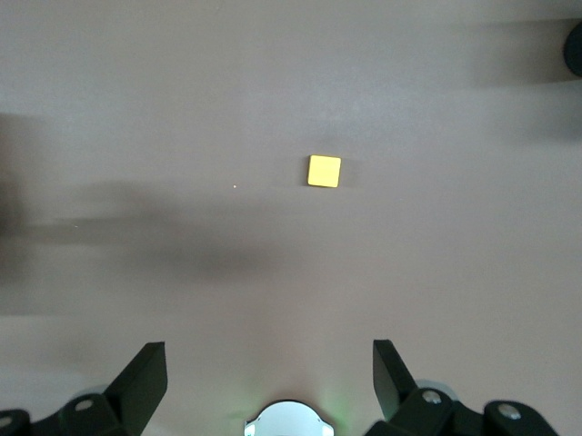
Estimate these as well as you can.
[request] Depth-wise, which is further back, the spot at x=11, y=282 or the spot at x=284, y=40?
[reply] The spot at x=11, y=282.
[request] what is distance of the spot at x=364, y=214 to the camera
[reply] 25.4 inches.
[request] Say the depth of the spot at x=174, y=196.
[reply] 25.4 inches.
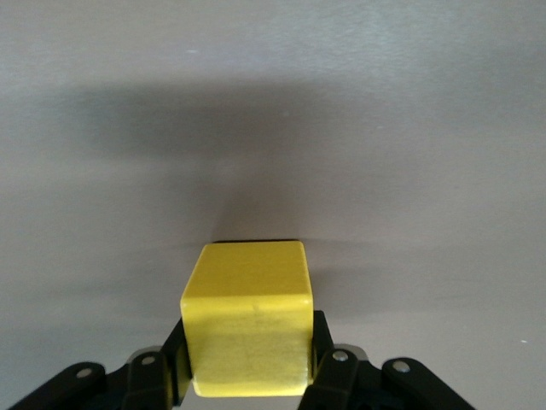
[request] Depth-wise, which is further back, the spot at x=46, y=257 or the spot at x=220, y=392?
[reply] The spot at x=46, y=257.
[request] what is distance of the spot at x=293, y=248 to the camera
[reply] 6.0 inches.
[request] Say the depth of the spot at x=294, y=282.
[reply] 5.0 inches.
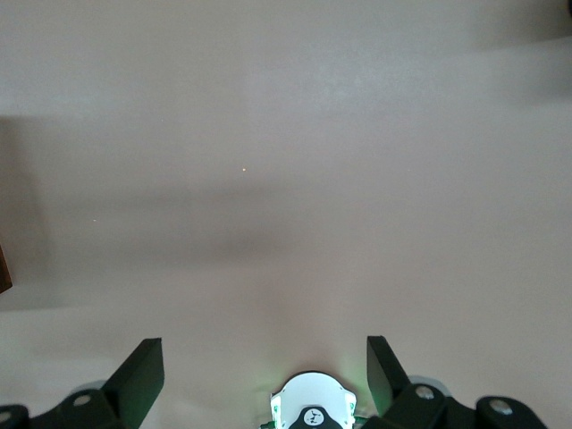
[request] Depth-wise, which is further back, the spot at x=493, y=204 or the spot at x=29, y=369?
[reply] The spot at x=29, y=369.
[request] what is distance of the spot at x=180, y=251 to the camera
[reply] 27.0 inches.
[request] Say the depth of the spot at x=230, y=18.
[reply] 22.7 inches.
